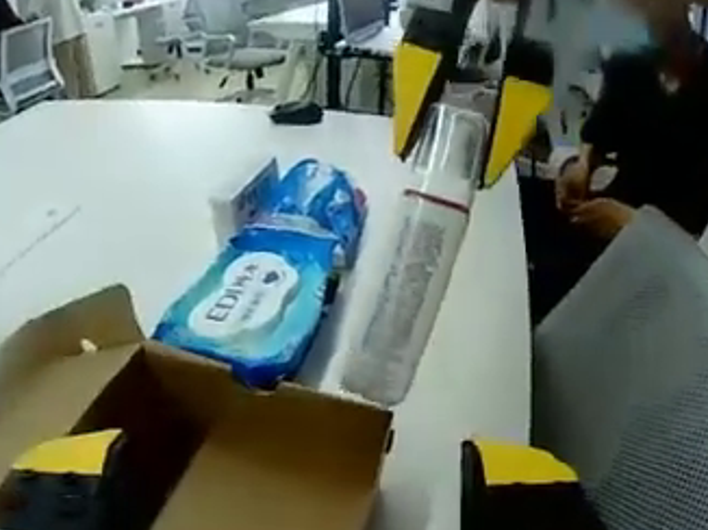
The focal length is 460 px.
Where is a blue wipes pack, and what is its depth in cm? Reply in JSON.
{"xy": [248, 316], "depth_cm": 34.9}
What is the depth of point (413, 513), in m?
0.245
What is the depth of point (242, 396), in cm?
24.9
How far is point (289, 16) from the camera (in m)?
2.272
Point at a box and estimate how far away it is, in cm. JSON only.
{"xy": [263, 478], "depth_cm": 27.2}
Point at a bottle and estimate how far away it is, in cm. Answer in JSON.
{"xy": [446, 157], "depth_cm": 16.9}
